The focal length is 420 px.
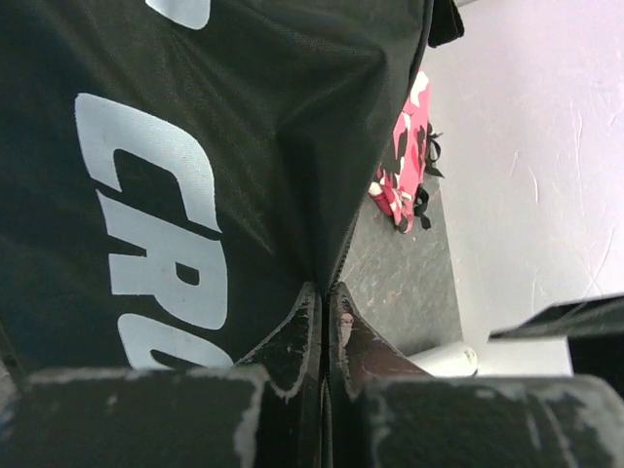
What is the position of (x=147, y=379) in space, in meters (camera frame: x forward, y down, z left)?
(0.034, 0.012, 0.013)

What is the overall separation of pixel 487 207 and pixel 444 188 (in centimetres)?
9.3

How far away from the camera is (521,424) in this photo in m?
0.030

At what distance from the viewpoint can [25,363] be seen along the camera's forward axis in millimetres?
237

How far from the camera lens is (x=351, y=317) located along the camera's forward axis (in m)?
0.103

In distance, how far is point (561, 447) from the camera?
0.029 m

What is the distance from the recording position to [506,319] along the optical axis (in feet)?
2.722

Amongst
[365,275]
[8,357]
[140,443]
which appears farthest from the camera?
[365,275]

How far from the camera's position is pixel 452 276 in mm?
834

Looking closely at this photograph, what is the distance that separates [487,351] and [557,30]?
2.027 ft

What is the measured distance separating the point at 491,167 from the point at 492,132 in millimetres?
65

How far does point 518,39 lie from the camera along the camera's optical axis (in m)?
0.703

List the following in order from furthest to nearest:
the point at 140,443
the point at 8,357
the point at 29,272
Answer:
the point at 8,357
the point at 29,272
the point at 140,443

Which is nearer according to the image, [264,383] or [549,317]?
[264,383]

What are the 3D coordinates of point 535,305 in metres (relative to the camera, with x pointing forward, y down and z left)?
(0.789, 0.138, -0.432)

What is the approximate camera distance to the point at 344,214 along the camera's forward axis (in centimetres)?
15.0

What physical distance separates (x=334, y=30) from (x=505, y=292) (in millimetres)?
787

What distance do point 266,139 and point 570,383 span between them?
15.1cm

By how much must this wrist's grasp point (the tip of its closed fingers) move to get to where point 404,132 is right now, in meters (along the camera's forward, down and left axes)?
(0.470, -0.170, -0.132)

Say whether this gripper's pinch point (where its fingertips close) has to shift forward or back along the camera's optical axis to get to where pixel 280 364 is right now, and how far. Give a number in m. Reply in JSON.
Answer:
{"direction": "back", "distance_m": 0.072}

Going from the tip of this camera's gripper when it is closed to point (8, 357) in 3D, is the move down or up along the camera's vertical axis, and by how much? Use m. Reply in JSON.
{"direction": "down", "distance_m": 0.051}

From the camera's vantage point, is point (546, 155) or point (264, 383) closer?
point (264, 383)

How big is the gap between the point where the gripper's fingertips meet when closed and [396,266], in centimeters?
51.4

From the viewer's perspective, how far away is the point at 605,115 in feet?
2.148

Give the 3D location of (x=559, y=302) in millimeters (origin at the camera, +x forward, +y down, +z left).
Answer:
(763, 129, -463)

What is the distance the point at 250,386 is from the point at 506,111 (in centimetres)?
82.5

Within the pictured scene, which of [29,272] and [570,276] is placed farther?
[570,276]
